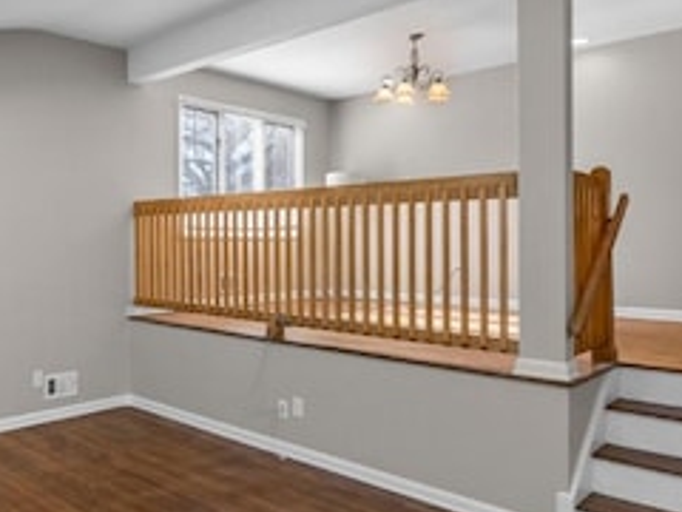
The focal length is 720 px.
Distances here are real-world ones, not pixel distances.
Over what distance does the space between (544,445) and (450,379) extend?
51 centimetres

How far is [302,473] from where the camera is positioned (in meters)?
4.16

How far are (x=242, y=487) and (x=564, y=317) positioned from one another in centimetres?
184

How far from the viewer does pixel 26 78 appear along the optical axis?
4.84m

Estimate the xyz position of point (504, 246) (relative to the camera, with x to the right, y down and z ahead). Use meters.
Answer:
(0.73, -0.05, 3.67)

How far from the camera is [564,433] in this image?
133 inches

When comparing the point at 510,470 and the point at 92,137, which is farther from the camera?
the point at 92,137

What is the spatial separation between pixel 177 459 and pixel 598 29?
4.59 metres

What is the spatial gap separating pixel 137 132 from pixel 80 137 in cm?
59

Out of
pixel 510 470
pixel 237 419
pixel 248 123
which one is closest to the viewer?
pixel 510 470

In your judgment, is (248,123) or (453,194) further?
(248,123)

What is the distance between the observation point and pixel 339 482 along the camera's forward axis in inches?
159

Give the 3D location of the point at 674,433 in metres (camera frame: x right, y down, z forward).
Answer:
(1.42, 0.79, 3.60)

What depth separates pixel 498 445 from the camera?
3.57m

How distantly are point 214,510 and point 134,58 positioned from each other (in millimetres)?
3618

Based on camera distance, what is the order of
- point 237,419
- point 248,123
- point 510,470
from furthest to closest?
point 248,123 → point 237,419 → point 510,470

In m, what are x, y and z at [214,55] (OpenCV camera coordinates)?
(-0.92, -1.39, 4.87)

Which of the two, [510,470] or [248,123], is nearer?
[510,470]

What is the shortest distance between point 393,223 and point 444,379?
914 millimetres

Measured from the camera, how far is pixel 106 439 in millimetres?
4599

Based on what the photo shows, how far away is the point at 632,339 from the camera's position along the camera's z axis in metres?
5.11

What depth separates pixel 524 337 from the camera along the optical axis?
3.59m

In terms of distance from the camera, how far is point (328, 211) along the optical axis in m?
4.45
